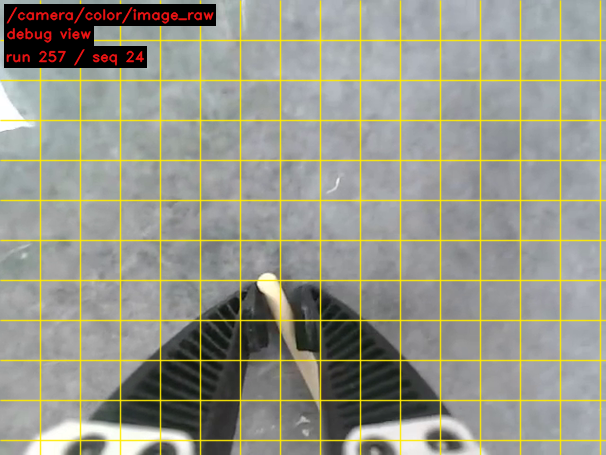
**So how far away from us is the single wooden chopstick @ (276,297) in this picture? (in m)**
Approx. 0.111 m

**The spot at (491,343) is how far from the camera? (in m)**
Approx. 0.131 m

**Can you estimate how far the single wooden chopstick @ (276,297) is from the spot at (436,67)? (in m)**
Approx. 0.070 m

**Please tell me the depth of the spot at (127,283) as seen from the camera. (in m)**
Approx. 0.105 m

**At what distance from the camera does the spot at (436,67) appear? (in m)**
Approx. 0.106 m

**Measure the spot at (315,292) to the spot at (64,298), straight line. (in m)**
Approx. 0.061 m

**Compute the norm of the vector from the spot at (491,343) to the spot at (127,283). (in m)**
Approx. 0.105 m

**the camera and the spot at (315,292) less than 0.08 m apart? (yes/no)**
No

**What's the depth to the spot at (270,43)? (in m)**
Approx. 0.098 m

